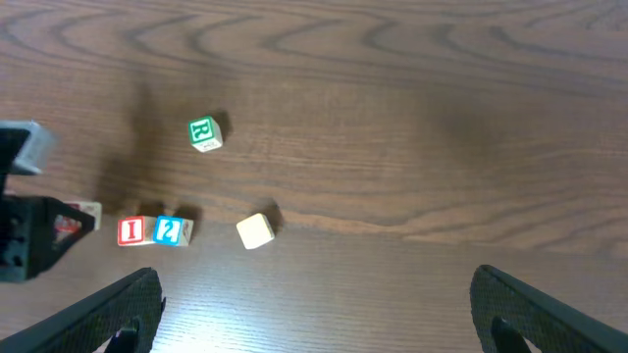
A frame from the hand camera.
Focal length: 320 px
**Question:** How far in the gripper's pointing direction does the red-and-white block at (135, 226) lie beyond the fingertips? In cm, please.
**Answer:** About 22cm.

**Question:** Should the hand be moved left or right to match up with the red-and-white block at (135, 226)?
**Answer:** Left.

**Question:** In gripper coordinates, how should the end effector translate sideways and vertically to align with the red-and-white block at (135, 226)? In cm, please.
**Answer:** Left 20cm, down 13cm.

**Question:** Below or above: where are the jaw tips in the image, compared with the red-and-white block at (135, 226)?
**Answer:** Below.

